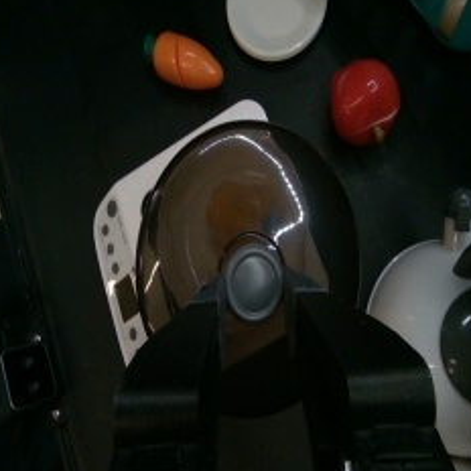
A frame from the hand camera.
<question>What would the carrot located at (185, 63) measure tip to tip? No need to be exact.</question>
<answer>9 cm.</answer>
<question>Is it the kettle located at (455, 295) or the white plate located at (285, 15) that's closer to the camera?</question>
<answer>The kettle.</answer>
<question>Guess how far the red tomato located at (364, 98) is from the lens. No need to be exact.</question>
<answer>26 cm.</answer>
